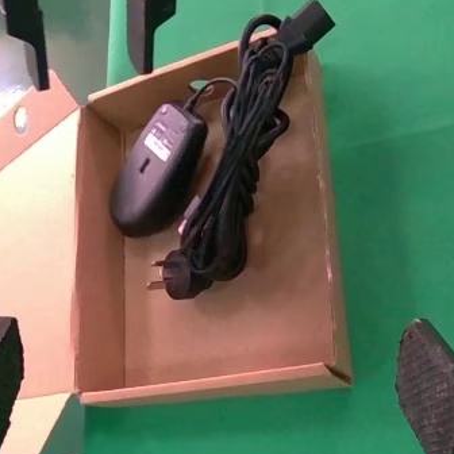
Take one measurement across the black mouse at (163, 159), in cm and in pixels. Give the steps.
Physical span ≈ 10.1 cm
Opposite edges: (135, 237), (184, 104)
Span in the image = √((184 - 135)² + (237 - 104)²) = 142 px
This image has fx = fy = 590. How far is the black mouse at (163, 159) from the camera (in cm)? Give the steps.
Depth = focal length · physical span / span in the image = 590 · 10.1 / 142 = 42.0 cm
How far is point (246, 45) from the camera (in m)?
0.384
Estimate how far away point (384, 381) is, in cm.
35.9
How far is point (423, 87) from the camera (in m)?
0.384
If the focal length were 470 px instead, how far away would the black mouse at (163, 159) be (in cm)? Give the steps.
Depth = focal length · physical span / span in the image = 470 · 10.1 / 142 = 33.4 cm
